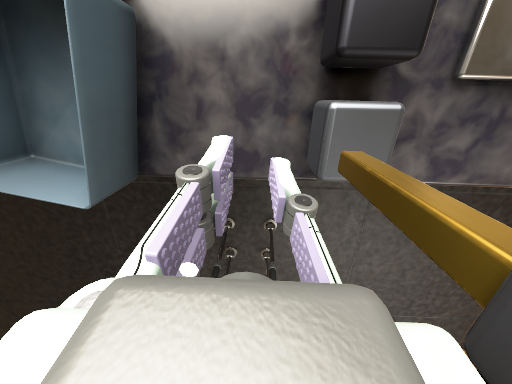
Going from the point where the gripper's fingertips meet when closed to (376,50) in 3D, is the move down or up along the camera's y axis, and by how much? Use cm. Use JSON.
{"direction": "up", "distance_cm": 13.6}

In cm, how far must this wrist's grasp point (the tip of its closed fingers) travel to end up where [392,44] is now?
21.1

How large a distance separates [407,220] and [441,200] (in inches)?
0.61

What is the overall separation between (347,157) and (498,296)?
12.6 cm

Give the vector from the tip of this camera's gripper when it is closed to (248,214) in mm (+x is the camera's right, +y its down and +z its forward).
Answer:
(-49, 163, 1288)

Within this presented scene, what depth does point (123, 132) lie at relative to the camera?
0.943ft

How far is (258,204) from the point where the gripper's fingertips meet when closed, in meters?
1.26

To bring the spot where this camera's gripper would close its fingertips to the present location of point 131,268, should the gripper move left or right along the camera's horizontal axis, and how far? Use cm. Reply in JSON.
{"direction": "left", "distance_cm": 3.0}

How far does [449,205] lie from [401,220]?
0.02 metres

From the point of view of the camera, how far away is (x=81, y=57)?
0.20 metres

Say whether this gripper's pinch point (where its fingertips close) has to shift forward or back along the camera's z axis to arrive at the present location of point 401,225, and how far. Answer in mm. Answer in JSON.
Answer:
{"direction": "back", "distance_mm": 33}

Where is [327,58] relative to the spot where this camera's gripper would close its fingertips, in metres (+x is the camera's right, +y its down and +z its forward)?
(0.088, -0.151, 0.111)

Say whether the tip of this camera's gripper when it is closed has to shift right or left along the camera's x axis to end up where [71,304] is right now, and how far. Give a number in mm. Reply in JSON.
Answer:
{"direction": "left", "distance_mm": 34}

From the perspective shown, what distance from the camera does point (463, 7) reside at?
253 millimetres

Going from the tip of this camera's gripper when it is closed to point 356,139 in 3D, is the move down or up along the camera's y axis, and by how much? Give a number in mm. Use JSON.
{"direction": "up", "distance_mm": 55}

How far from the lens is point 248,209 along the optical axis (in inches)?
55.30

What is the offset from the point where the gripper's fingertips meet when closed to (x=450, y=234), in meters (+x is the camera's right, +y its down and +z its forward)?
(0.074, 0.023, -0.058)

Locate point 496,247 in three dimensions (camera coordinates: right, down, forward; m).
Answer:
(0.072, 0.017, 0.061)

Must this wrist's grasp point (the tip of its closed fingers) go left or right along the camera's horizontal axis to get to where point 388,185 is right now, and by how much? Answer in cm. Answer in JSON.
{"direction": "right", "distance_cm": 7.5}

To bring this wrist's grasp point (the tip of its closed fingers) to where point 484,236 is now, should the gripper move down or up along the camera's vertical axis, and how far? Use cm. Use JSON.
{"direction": "down", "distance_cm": 2.2}
